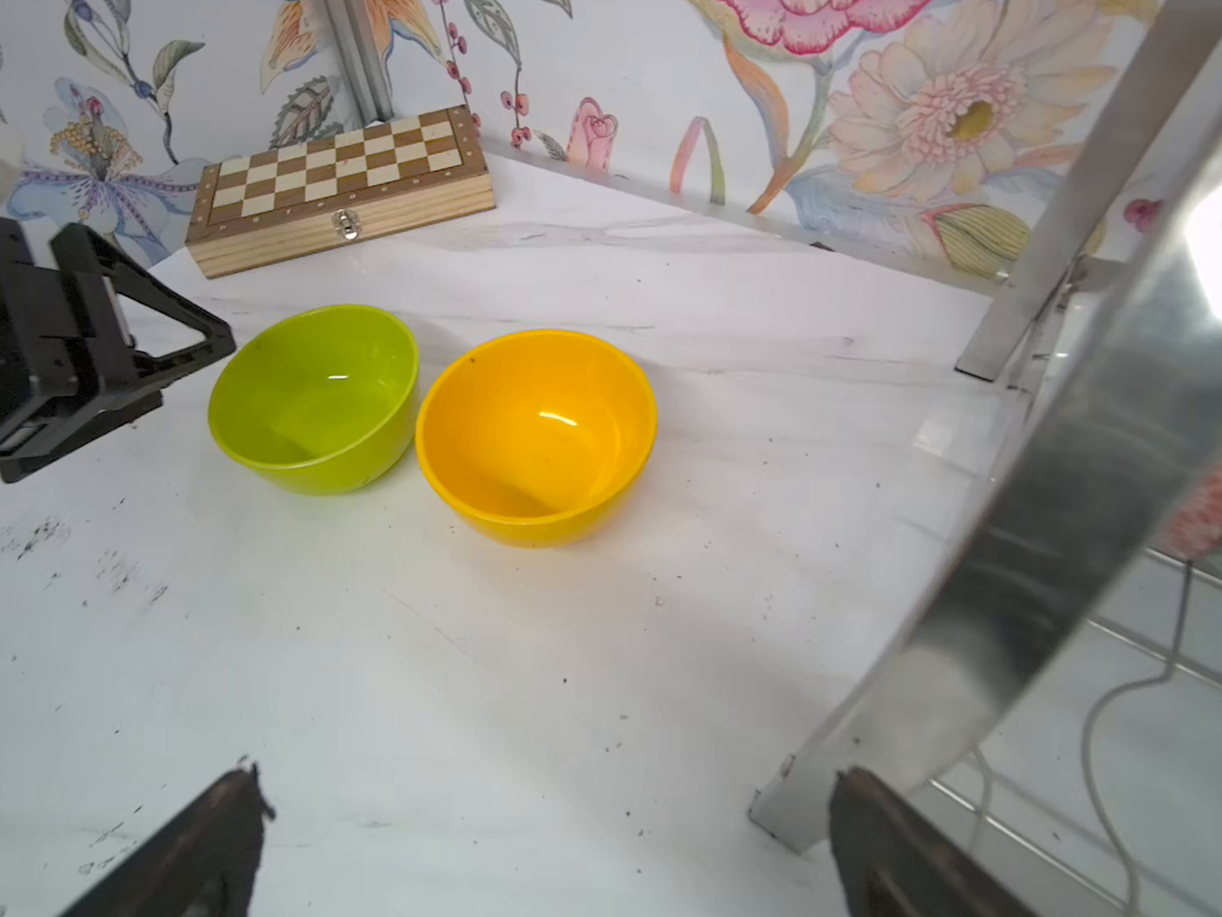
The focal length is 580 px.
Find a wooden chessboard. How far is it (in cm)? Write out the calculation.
Location: (297, 200)
Endpoints: (190, 226), (483, 154)
Size in pixels = sqrt((483 - 190)**2 + (226 - 154)**2) = 302 px
Physical size ~ 23.8 cm
Depth = focal length * physical size / size in pixels = 580 * 23.8 / 302 = 45.7 cm
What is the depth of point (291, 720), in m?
0.260
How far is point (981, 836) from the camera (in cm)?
20.9
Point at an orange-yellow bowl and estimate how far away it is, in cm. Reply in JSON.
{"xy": [539, 414], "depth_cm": 31.6}
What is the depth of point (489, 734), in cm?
24.7
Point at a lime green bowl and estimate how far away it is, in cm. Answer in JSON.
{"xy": [314, 392], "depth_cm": 35.9}
